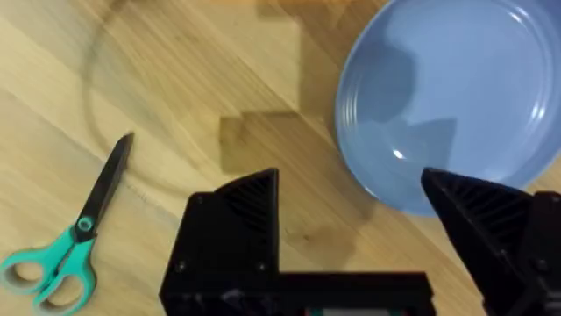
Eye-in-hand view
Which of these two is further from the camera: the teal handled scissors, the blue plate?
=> The teal handled scissors.
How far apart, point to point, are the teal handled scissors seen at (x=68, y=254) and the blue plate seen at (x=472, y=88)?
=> 0.370 m.
